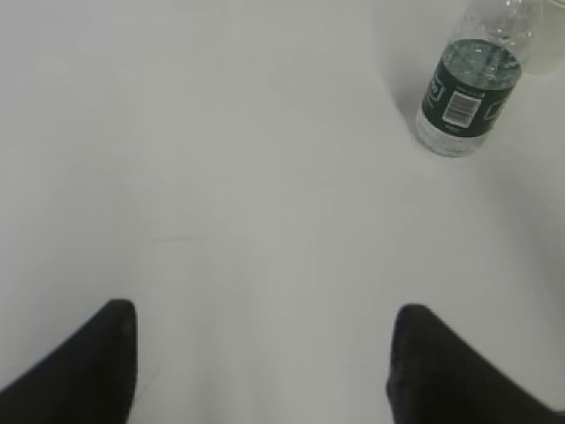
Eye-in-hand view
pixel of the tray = No tray visible
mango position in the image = Mango not visible
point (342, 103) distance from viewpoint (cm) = 50.0
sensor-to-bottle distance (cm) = 40.1
